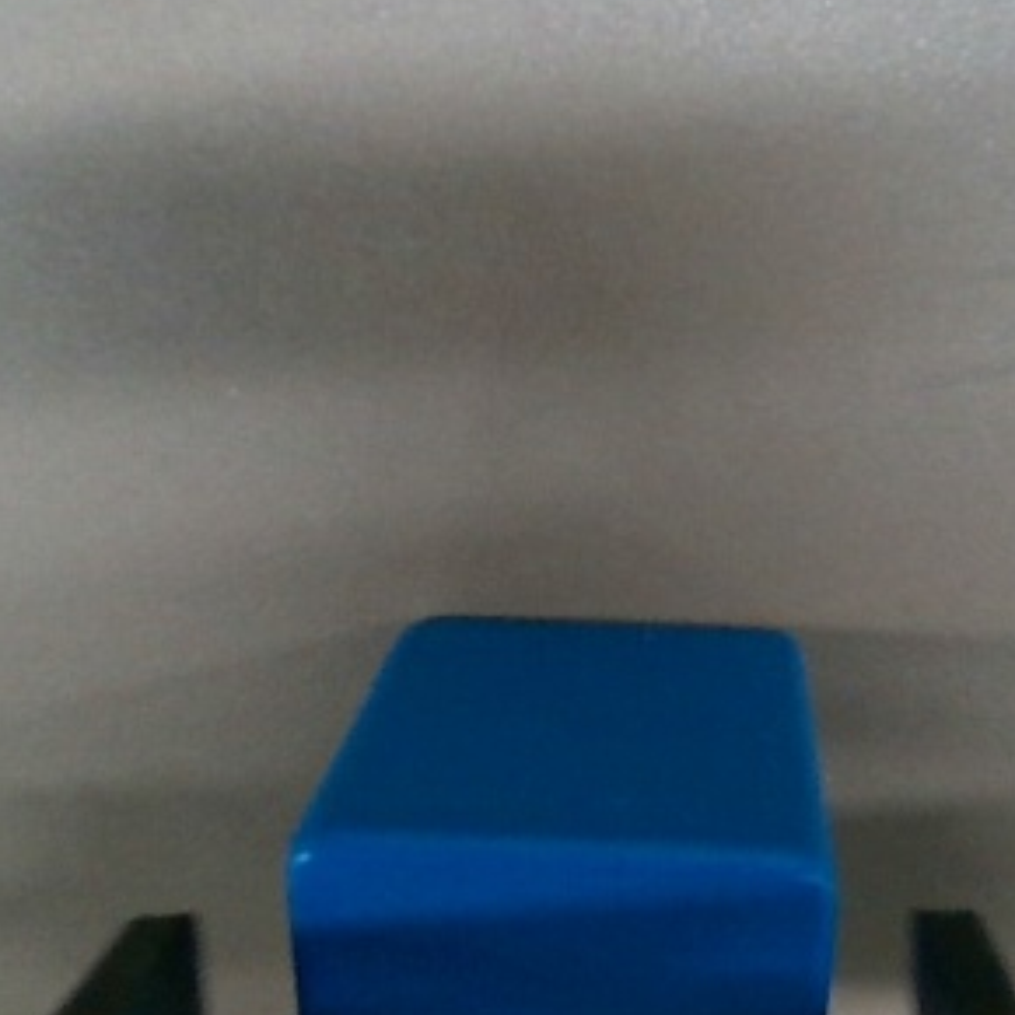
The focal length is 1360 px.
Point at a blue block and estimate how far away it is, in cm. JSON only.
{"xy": [561, 901], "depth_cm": 12.6}
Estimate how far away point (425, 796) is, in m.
0.13
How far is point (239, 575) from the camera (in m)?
0.17
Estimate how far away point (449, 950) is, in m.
0.13
